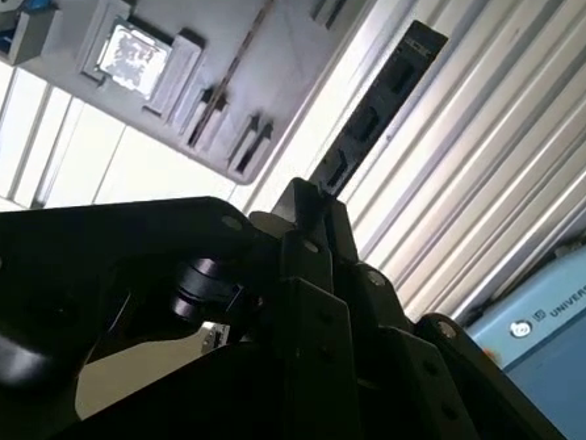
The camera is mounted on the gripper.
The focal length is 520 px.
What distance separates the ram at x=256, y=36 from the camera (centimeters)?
approx. 32.7 centimeters

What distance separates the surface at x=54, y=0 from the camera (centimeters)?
approx. 31.6 centimeters

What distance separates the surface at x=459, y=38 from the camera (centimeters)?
approx. 33.5 centimeters

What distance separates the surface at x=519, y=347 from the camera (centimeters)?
approx. 41.3 centimeters

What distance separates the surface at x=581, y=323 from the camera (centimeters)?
approx. 40.3 centimeters

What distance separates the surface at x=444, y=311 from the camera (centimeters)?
approx. 43.5 centimeters

